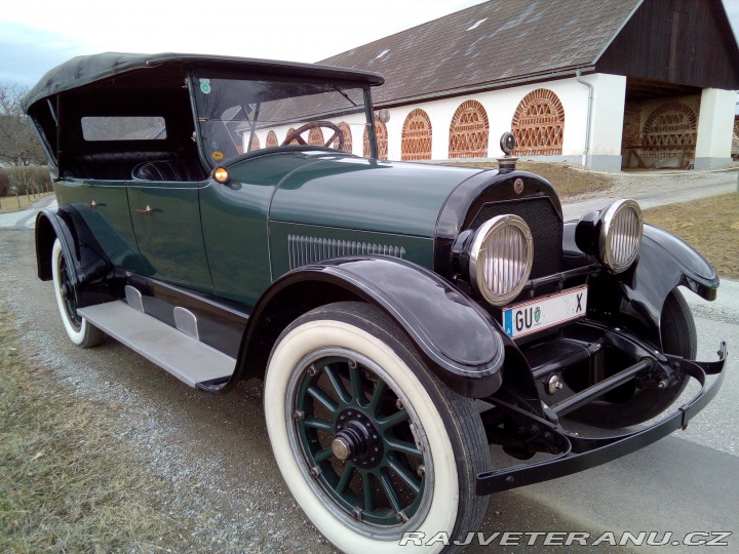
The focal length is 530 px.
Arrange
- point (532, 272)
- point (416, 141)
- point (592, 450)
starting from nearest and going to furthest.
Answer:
1. point (592, 450)
2. point (532, 272)
3. point (416, 141)

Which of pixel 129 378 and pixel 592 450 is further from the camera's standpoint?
pixel 129 378

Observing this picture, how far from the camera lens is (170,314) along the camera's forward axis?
3227mm

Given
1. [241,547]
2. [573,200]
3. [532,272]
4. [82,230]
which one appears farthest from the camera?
[573,200]

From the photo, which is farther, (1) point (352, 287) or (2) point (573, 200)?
(2) point (573, 200)

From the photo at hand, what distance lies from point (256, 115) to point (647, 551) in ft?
8.71

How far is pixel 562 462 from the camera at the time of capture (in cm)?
152

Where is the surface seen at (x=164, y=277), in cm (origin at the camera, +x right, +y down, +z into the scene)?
(-126, 0, 329)

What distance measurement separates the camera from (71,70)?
3295 millimetres

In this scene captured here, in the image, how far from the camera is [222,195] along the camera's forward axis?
8.73 ft

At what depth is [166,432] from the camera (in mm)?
2703

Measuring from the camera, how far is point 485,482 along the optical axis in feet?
4.90

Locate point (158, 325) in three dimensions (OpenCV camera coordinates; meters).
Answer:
(-1.26, 0.29, 3.21)

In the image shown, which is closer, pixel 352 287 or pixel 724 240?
pixel 352 287

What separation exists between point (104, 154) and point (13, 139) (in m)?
27.6

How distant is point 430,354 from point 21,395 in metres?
2.73

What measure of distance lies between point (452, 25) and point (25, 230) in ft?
53.6

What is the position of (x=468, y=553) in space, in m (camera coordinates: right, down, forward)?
(0.35, 0.97, 1.88)

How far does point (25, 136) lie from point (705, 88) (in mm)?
28876

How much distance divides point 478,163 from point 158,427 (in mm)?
13249

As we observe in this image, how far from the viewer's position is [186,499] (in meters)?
2.16

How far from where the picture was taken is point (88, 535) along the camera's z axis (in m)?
1.91

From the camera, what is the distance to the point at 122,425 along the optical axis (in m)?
2.76
